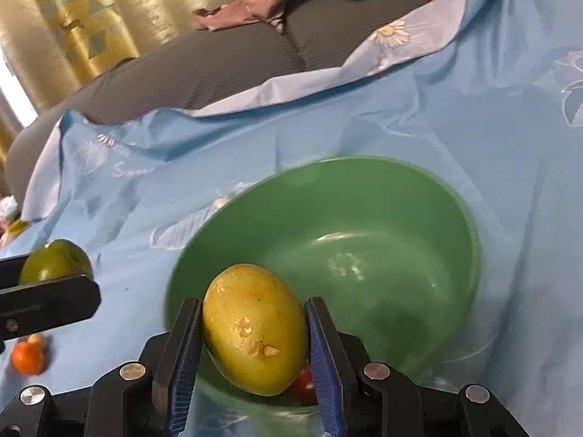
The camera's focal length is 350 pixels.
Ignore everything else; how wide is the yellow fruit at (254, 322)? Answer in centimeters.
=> 3.2 centimeters
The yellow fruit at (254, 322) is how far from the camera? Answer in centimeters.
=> 9.8 centimeters
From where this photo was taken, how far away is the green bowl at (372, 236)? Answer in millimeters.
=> 276 millimeters
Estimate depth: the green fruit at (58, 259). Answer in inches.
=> 4.8 inches
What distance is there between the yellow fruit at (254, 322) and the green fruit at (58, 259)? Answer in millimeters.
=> 83 millimeters
